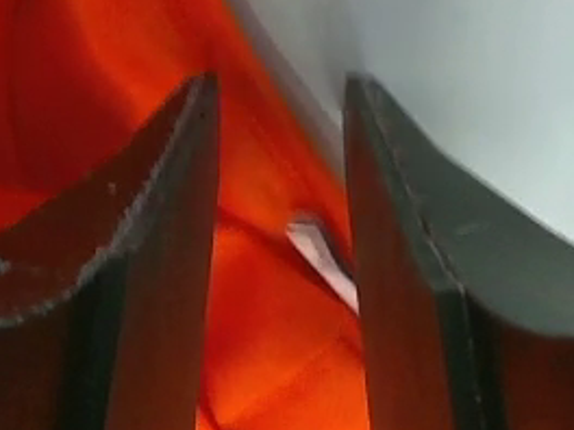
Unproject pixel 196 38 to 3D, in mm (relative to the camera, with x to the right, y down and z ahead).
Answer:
(-17, -33, 153)

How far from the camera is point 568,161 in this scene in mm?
166

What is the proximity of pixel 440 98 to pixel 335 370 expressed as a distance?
58 mm

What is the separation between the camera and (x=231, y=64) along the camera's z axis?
155 millimetres

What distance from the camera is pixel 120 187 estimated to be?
9.8 centimetres

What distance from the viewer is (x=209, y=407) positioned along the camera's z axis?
0.180 metres

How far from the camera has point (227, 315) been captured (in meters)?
0.170

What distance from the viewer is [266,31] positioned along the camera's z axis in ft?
0.554

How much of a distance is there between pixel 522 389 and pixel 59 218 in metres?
0.053

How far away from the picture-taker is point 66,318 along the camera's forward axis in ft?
0.211

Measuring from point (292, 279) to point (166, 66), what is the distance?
48 mm

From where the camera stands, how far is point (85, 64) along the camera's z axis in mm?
152

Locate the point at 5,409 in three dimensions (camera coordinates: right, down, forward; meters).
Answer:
(-0.017, 0.012, 0.054)

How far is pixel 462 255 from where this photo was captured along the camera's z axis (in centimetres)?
7.9

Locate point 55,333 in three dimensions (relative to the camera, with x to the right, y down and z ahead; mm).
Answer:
(-16, 8, 61)

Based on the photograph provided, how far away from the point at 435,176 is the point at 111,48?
7.5cm
